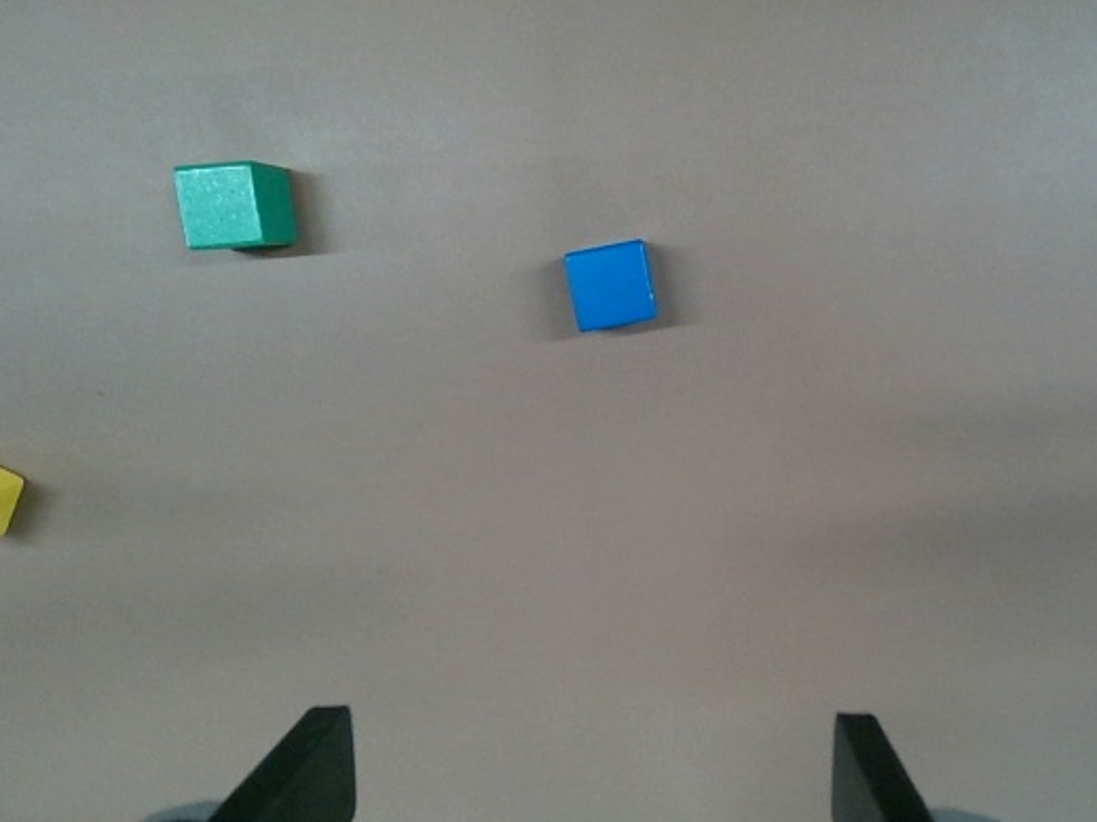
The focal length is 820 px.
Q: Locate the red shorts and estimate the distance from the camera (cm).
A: I'd need a view that shows the red shorts, and this one doesn't.
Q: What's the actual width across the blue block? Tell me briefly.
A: Best guess: 5.3 cm.
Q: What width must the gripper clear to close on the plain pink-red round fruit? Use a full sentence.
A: I'd need a view that shows the plain pink-red round fruit, and this one doesn't.
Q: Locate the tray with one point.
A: No tray in view, so I can't say.
